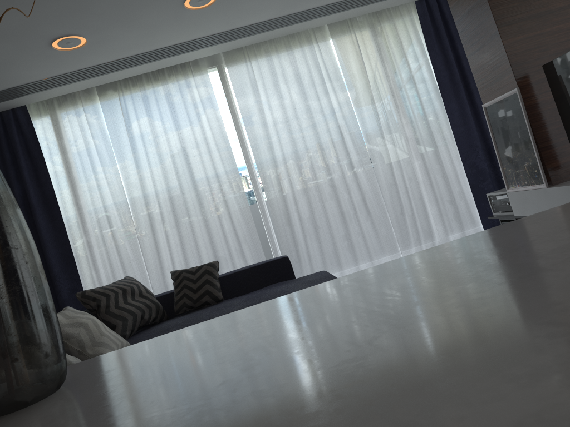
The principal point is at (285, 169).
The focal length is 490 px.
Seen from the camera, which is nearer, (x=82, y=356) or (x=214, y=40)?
(x=82, y=356)

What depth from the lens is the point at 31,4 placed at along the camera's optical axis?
3.05 m

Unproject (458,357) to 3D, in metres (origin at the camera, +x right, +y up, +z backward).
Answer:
(0.10, -0.11, -0.28)

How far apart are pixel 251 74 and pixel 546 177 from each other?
2808mm

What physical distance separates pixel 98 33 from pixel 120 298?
6.58 ft

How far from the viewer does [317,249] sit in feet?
15.7

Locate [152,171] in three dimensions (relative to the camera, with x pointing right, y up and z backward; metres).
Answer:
(-1.29, -0.02, -4.80)

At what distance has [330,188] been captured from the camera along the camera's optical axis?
191 inches

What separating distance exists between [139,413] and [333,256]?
4.54m

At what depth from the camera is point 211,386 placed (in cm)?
37

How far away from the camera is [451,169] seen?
5.00 metres

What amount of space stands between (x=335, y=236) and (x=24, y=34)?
314cm

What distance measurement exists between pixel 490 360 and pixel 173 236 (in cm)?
472

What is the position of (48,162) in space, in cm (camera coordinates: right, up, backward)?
(-230, 7, -476)

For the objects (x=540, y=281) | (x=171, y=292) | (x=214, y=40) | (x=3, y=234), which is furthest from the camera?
(x=3, y=234)

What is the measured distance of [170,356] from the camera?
0.51 metres

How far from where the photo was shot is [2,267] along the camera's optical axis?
5798 mm

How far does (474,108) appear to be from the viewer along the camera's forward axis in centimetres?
509

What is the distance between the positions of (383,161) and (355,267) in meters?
1.09

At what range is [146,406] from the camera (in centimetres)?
37

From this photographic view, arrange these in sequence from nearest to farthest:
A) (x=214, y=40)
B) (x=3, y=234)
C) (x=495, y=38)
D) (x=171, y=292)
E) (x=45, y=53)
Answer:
(x=495, y=38), (x=45, y=53), (x=171, y=292), (x=214, y=40), (x=3, y=234)

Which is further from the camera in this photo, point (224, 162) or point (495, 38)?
point (224, 162)

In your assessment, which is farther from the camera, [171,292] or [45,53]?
[171,292]
